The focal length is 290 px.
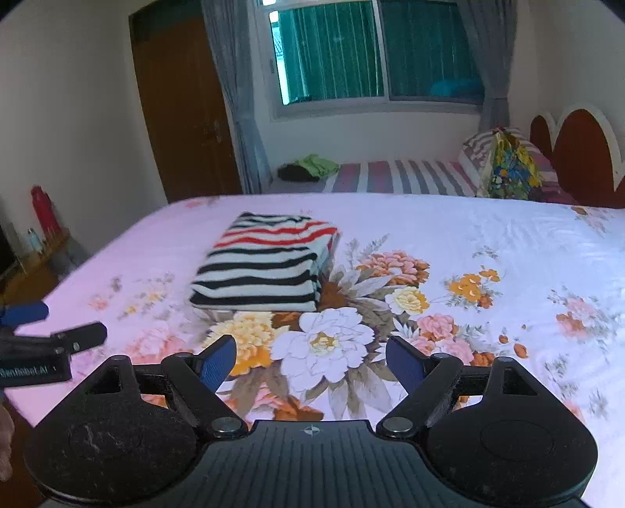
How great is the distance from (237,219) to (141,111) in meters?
2.425

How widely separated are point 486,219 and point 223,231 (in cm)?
61.7

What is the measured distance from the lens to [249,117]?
1.904m

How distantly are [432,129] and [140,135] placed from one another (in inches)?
97.27

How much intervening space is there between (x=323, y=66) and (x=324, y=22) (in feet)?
1.271

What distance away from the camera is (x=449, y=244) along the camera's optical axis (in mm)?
511

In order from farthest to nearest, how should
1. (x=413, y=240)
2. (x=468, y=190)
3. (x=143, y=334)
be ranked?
(x=468, y=190), (x=413, y=240), (x=143, y=334)

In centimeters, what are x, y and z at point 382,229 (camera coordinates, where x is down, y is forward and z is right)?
(-8.5, 60.0, 14.7)

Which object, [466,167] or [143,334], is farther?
[466,167]

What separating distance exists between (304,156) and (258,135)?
391 mm

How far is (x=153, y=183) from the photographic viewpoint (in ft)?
7.694

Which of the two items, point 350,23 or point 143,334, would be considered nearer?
point 143,334

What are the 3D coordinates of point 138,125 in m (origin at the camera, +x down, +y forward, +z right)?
(-1.311, 2.048, -1.584)

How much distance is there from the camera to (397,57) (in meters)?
1.635

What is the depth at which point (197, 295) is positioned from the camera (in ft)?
1.276

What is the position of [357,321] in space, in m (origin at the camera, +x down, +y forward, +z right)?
(0.061, 0.339, 0.053)

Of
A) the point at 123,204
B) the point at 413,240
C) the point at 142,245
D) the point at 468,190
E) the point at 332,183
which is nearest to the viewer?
the point at 413,240

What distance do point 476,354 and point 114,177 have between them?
2649 mm

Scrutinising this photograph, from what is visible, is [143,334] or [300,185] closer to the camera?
[143,334]

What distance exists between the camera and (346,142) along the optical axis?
2.004 m

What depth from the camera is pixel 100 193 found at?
1.828 meters

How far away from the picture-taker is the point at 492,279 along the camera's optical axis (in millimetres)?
412

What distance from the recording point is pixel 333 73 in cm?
180.0
